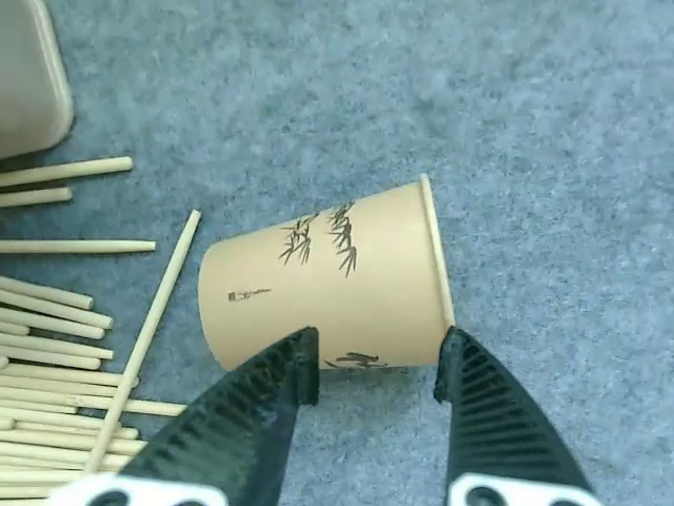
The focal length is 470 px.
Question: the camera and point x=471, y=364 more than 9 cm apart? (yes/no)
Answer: yes

